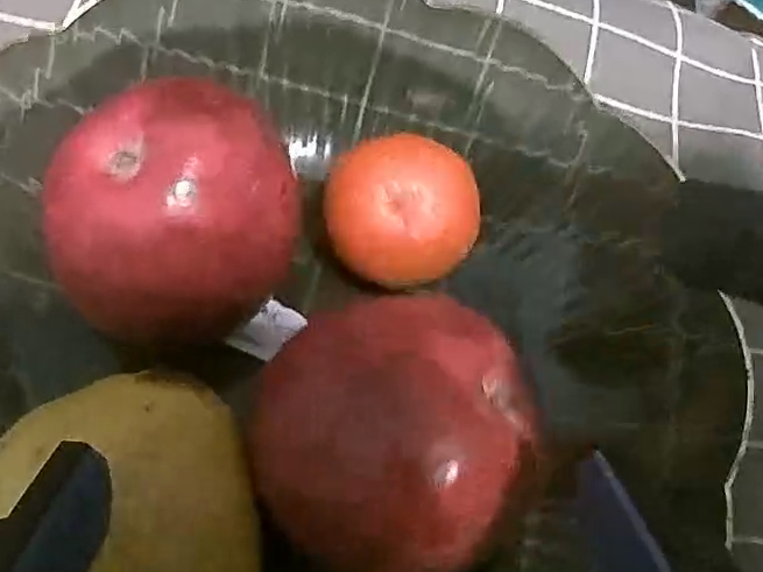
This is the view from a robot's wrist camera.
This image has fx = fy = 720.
If the gripper were directly over the dark red apple at <391, 437> but should be over the red round fruit at <171, 206>, which way should it shift to correct the error, left or right? Answer in JSON.
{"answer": "left"}

If the photo is rotated 90 degrees clockwise, which ends up farther right: the red round fruit at <171, 206> or the dark red apple at <391, 437>? Answer in JSON.
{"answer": "the red round fruit"}

If the red round fruit at <171, 206> and the dark red apple at <391, 437> traded places, would the red round fruit at <171, 206> end up to the left or right of the dark red apple at <391, 437>? Answer in JSON.
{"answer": "right"}

Scanning upward from the bottom edge of the image, which of the red round fruit at <171, 206> or the dark red apple at <391, 437> do you hit first? Answer in JSON.
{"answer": "the dark red apple"}

